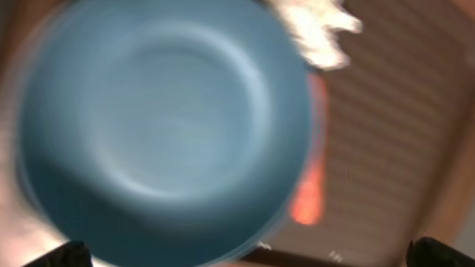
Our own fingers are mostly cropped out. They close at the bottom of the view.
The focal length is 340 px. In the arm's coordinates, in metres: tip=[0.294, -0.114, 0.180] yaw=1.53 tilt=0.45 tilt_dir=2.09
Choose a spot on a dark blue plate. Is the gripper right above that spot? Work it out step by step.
Dark blue plate: pixel (164, 144)
Going straight down, the gripper lands at: (155, 129)
Offset right in the picture ~ 0.007 m
Offset up in the picture ~ -0.013 m
Picture right, in the arm's axes = (cos(yaw), sin(yaw)) = (cos(1.53), sin(1.53)) = (0.041, 0.999)
Picture up, in the arm's axes = (-sin(yaw), cos(yaw)) = (-0.999, 0.041)
Move = offset right * picture right + offset up * picture up = 0.007 * (0.041, 0.999) + (-0.013) * (-0.999, 0.041) = (0.013, 0.006) m
Goal = tip + move = (0.294, -0.114) + (0.013, 0.006) = (0.307, -0.108) m
Length of the move = sqrt(0.013**2 + 0.006**2) = 0.014 m
Lined up (within 0.02 m)? 0.014 < 0.02, so yes
